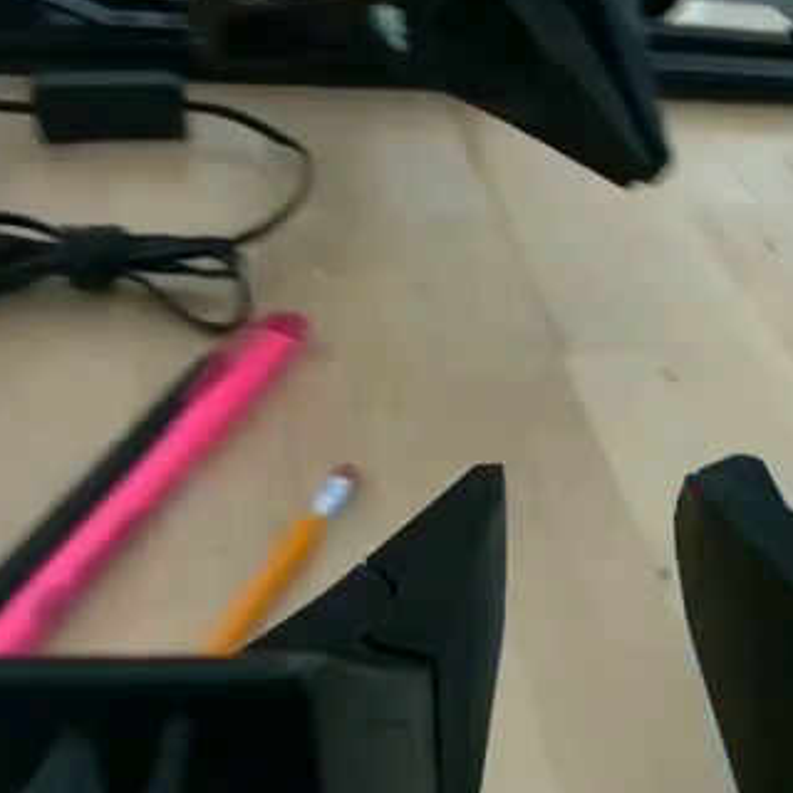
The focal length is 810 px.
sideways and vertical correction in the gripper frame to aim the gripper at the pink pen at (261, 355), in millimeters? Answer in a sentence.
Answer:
The in-plane displacement from the gripper axis to the pink pen at (261, 355) amounts to 88 mm left and 32 mm down.
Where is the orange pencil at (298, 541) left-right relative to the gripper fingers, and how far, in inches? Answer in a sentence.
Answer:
Relative to the jaws, the side-to-side position of the orange pencil at (298, 541) is 2.6 in left.
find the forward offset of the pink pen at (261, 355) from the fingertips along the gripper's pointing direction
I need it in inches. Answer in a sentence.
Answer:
Measured along the approach axis, the fingertips are short of the pink pen at (261, 355) by 5.4 in.
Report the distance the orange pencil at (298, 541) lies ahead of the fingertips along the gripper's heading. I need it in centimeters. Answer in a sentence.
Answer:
The remaining forward travel before the fingers are even with the orange pencil at (298, 541) is 8.4 cm.
